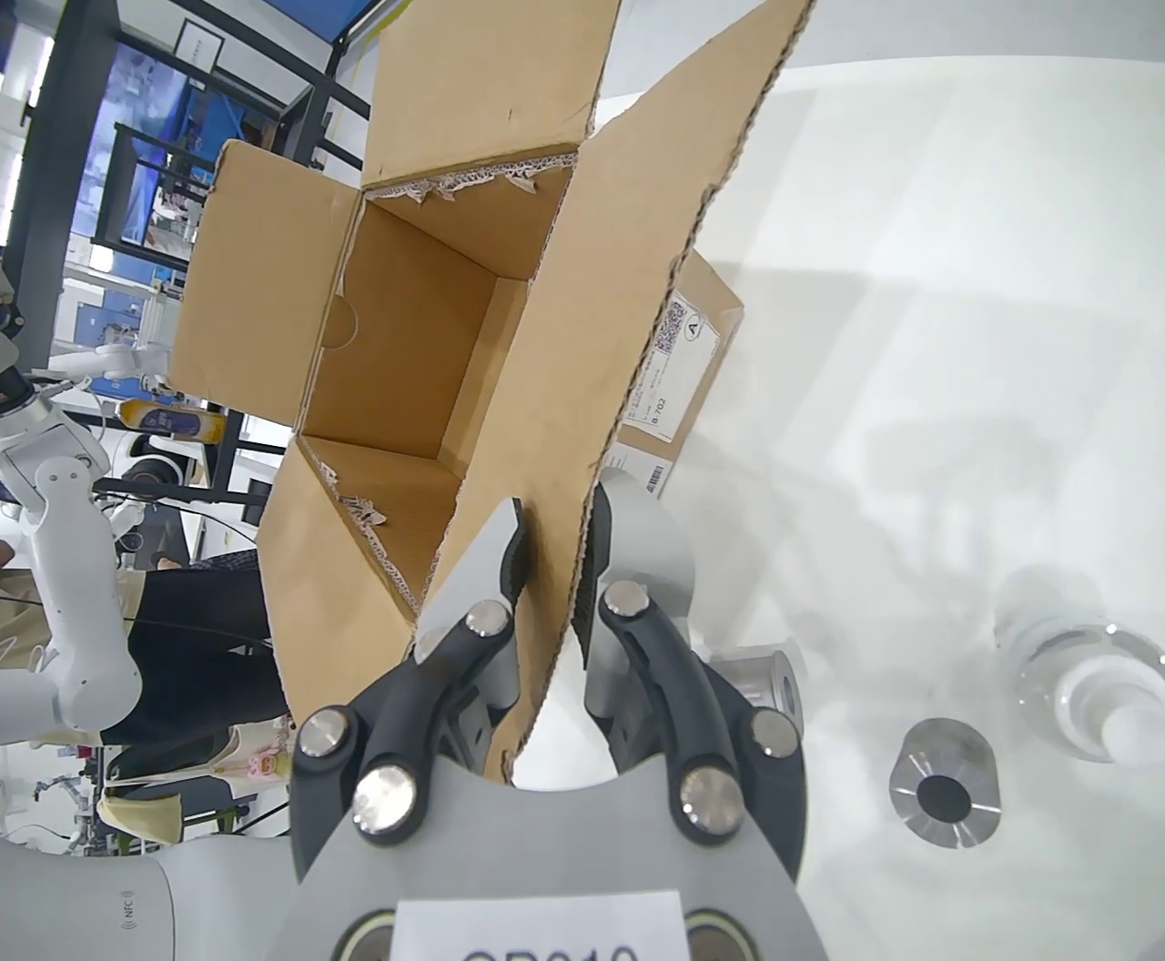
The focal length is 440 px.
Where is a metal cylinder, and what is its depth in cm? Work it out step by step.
Location: (947, 783)
Edge pixels: (889, 783), (997, 783)
Span in pixels = 997 − 889 = 108 px
True span ≈ 3.9 cm
Distance from the camera = focal length × true span ÷ span in pixels = 440 × 3.9 ÷ 108 = 15.9 cm
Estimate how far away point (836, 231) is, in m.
0.256
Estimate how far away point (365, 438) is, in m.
0.496
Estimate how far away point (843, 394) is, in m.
0.246
